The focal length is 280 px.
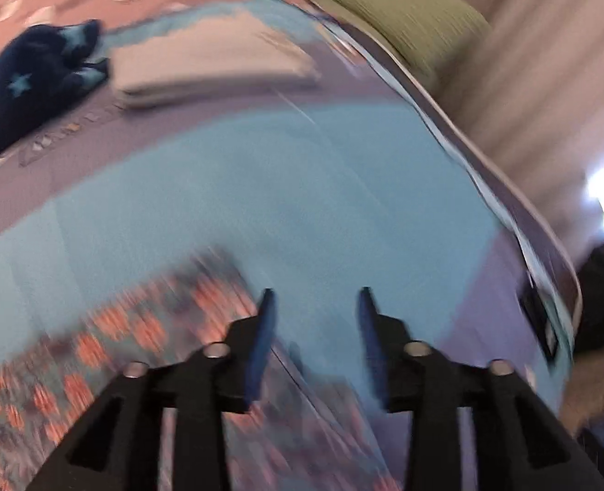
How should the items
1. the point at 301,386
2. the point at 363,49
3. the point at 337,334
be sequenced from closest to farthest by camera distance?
1. the point at 301,386
2. the point at 337,334
3. the point at 363,49

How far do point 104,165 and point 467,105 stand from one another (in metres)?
1.10

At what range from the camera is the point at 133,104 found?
0.20m

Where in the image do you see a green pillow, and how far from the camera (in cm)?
(395,2), 55.9 cm

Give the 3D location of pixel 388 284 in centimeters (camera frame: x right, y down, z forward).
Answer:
(6.5, 3.0, 20.7)

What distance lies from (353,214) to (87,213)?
0.20m

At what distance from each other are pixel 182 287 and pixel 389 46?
0.80 m

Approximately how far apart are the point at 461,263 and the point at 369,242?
0.417 ft

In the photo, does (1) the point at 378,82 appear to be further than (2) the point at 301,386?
Yes

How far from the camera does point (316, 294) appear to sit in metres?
0.18

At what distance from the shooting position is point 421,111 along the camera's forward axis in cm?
43.4

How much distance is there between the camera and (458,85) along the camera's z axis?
0.80 metres

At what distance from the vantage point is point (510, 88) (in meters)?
0.66

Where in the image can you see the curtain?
(553, 62)

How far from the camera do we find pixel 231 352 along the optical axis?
3.11 inches

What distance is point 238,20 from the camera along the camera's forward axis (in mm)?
313

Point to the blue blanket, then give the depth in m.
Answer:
(275,182), 0.212 m

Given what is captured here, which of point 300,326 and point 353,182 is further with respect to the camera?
point 353,182

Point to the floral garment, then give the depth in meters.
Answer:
(106,367), 0.124 meters

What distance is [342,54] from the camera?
1.283ft

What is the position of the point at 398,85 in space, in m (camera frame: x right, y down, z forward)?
(0.174, -0.291, 0.438)
